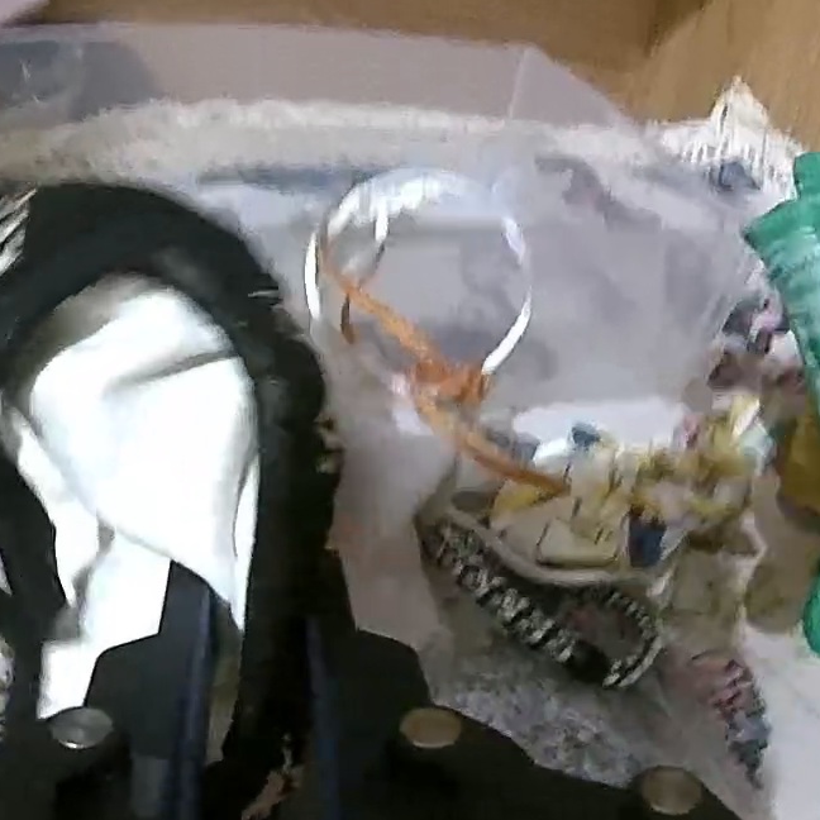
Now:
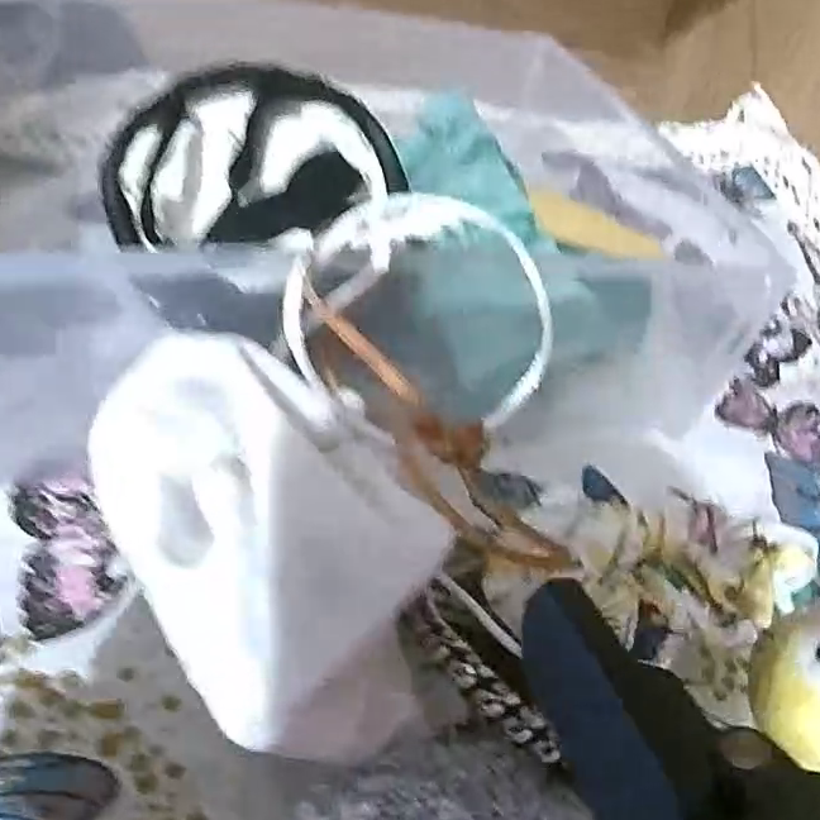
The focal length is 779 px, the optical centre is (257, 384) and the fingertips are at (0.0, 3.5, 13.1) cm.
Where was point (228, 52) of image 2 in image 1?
[238, 81]
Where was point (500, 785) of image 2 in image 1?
[522, 685]
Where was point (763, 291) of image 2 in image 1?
[739, 269]
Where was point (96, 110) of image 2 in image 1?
[121, 139]
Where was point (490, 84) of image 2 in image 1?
[482, 95]
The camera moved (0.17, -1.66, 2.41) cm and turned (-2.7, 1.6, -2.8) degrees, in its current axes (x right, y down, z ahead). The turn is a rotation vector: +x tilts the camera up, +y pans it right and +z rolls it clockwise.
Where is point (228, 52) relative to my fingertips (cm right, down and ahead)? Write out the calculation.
Same point in image 1: (238, 81)
Lens distortion: too large to triangulate
Estimated depth ≈ 27.2 cm
Right of the camera ≈ -1.1 cm
Down from the camera ≈ -12.4 cm
Offset = (right, down, depth) - fingertips = (-1.1, -12.4, 27.2) - (0.0, 3.5, 13.1) = (-1.1, -15.9, 14.1) cm
Is that point where the fingertips would close? no
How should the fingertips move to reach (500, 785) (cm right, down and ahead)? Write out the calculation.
Same point in image 1: (522, 685)
Lens distortion: too large to triangulate
Estimated depth ≈ 12.5 cm
Right of the camera ≈ 4.5 cm
Down from the camera ≈ 7.4 cm
Offset = (right, down, depth) - fingertips = (4.5, 7.4, 12.5) - (0.0, 3.5, 13.1) = (4.5, 3.9, -0.6) cm
Is that point where the fingertips would close? no
